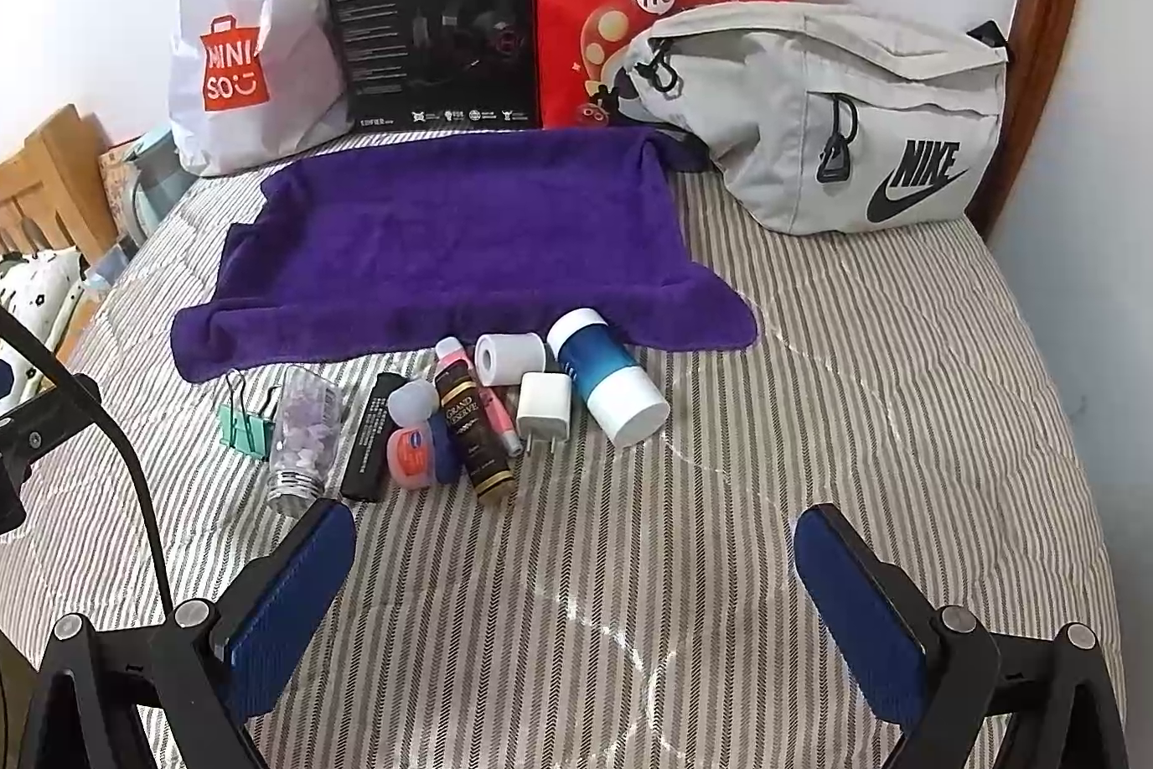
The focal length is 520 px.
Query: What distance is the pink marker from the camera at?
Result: 302 millimeters.
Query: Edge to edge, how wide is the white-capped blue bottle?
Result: It measures about 34 millimeters.
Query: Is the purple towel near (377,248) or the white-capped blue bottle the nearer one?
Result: Going with the white-capped blue bottle.
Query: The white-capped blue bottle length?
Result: Estimated 80 millimeters.
